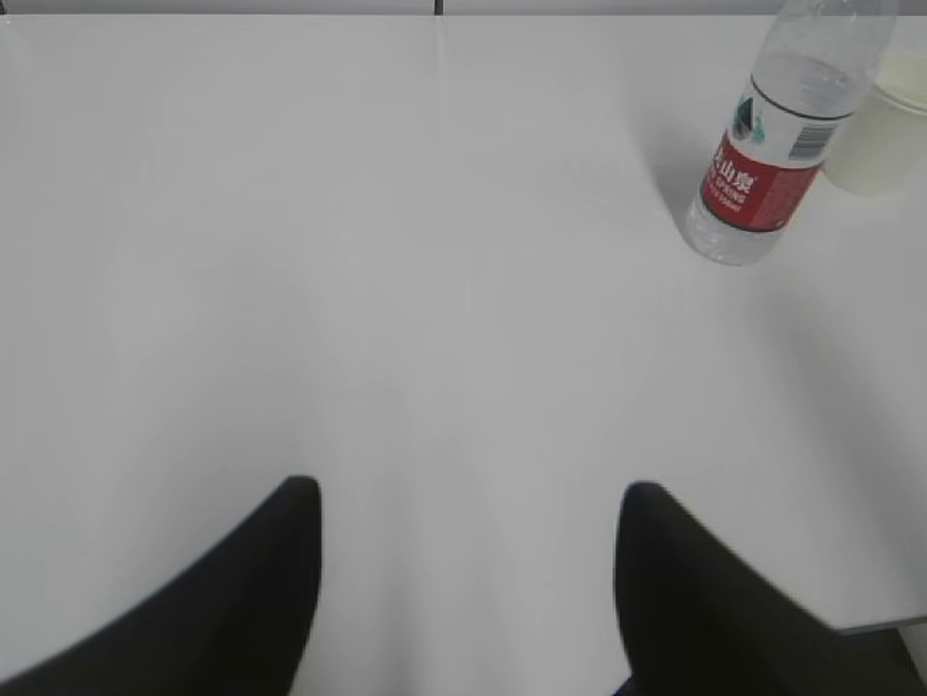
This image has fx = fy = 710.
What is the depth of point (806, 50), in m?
0.372
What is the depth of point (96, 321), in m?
0.403
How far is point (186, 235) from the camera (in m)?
0.456
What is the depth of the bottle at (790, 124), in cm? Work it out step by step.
True size ≈ 5.7 cm
Endpoints: (738, 100), (832, 143)
Size in the image = √((832 − 738)² + (143 − 100)²) = 103 px
Depth = focal length × true size / size in the image = 710 × 5.7 / 103 = 39.3 cm
